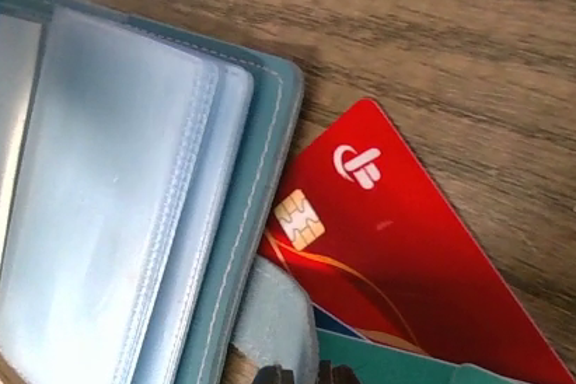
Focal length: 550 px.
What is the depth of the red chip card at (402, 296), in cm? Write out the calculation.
Actual size ≈ 3.0 cm
Edge pixels: (354, 332), (477, 243)
Apparent size = sqrt((477 - 354)^2 + (332 - 243)^2) = 152 px
Distance from the camera = focal length * actual size / apparent size = 550 * 3.0 / 152 = 10.9 cm
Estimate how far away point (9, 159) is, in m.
0.15
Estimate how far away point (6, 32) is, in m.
0.13
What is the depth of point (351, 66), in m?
0.11
